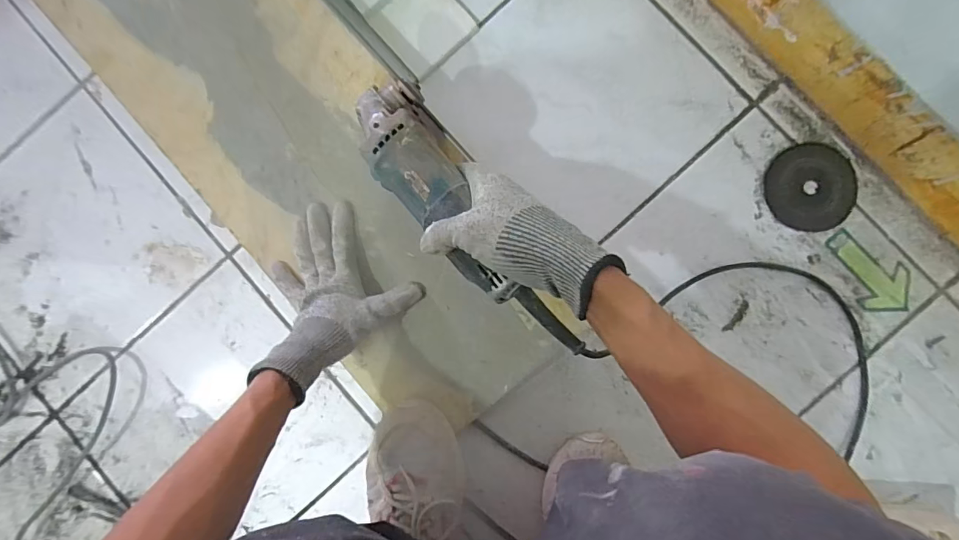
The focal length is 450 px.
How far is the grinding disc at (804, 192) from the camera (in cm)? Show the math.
Edges: (762, 187), (858, 187)
Physical size ≈ 11.3 cm
Size in the image = 858 - 762 = 96 px
Distance from the camera = focal length * physical size / size in the image = 450 * 11.3 / 96 = 53.0 cm
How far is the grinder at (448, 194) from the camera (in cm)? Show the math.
Edges: (374, 85), (574, 354)
Physical size ≈ 31.6 cm
Size in the image = sqrt((574 - 374)^2 + (354 - 85)^2) = 335 px
Distance from the camera = focal length * physical size / size in the image = 450 * 31.6 / 335 = 42.4 cm
